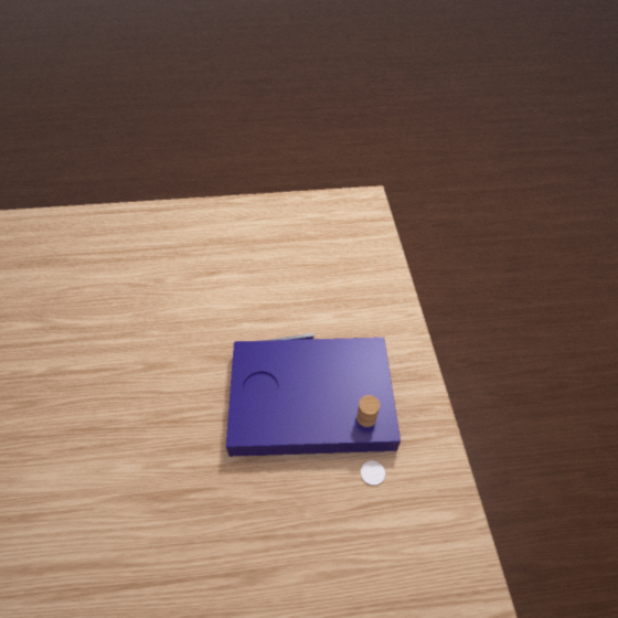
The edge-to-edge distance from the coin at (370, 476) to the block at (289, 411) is 1 cm.
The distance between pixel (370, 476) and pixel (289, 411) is 11 cm.
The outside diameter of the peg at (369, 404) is 2 cm.
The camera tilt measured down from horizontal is 52°.
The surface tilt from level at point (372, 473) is 0°.
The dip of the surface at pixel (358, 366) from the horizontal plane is 0°.
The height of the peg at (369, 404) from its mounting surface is 3 cm.
